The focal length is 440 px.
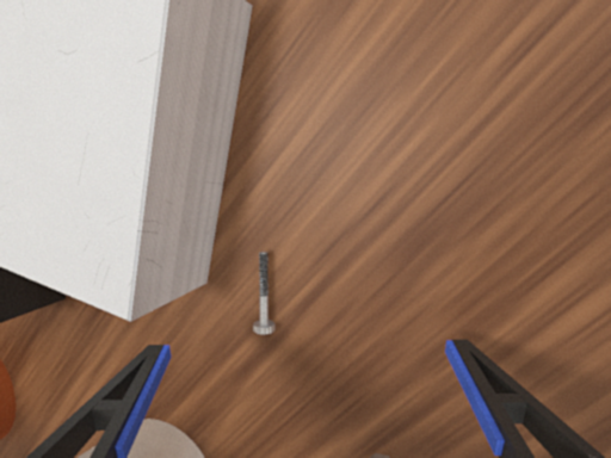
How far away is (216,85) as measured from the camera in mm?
127

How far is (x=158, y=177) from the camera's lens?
0.12 m

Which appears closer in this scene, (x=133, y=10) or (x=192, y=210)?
(x=133, y=10)

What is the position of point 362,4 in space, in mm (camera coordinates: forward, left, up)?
(123, -16, 63)

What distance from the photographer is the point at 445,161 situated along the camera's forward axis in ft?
0.40

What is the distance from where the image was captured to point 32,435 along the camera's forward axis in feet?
0.67

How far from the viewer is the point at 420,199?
0.415ft

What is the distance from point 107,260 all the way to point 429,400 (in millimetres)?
103

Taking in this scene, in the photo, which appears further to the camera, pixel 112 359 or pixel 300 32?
pixel 112 359

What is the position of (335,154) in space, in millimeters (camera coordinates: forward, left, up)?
(133, -9, 22)

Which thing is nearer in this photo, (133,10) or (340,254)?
(133,10)

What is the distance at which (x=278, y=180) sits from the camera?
0.462 ft

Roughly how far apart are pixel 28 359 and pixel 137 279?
0.394 feet

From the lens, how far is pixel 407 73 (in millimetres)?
122

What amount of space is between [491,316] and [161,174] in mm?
99

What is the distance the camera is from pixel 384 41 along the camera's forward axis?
0.402ft

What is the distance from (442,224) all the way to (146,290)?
86mm
